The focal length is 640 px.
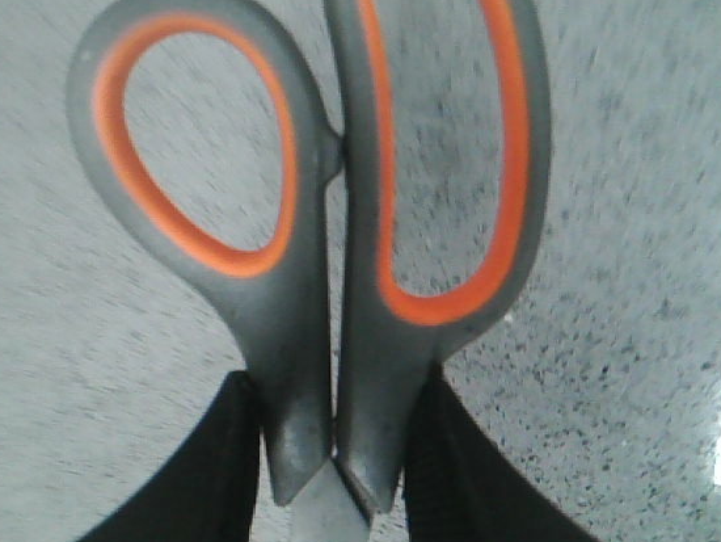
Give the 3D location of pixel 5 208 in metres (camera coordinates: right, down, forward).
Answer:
(-0.197, -0.035, 0.354)

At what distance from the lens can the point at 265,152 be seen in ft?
0.962

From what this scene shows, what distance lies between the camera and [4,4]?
1.098 feet

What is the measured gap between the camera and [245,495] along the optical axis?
8.8 cm

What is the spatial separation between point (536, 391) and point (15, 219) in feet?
0.938

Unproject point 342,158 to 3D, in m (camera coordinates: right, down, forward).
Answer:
(-0.003, -0.019, 0.106)

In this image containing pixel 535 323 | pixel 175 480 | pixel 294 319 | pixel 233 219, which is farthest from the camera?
pixel 233 219

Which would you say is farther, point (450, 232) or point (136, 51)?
point (450, 232)

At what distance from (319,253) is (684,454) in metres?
0.202

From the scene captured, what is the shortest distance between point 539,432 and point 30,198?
0.929ft

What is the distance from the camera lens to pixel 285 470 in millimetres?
118

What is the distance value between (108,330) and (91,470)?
8.1 cm

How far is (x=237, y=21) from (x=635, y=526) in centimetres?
24.6

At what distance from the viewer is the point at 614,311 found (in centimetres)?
25.0

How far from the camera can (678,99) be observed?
23.2cm

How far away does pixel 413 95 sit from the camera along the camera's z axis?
265mm

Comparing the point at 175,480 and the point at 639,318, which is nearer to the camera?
the point at 175,480

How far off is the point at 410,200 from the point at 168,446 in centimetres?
18.2

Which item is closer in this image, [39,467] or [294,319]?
[294,319]

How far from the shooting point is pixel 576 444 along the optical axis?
0.263 m

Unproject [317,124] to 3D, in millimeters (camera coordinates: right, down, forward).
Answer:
(-7, -24, 103)

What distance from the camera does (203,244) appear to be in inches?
4.26

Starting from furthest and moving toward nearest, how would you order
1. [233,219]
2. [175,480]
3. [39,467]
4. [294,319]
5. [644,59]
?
[39,467] → [233,219] → [644,59] → [294,319] → [175,480]
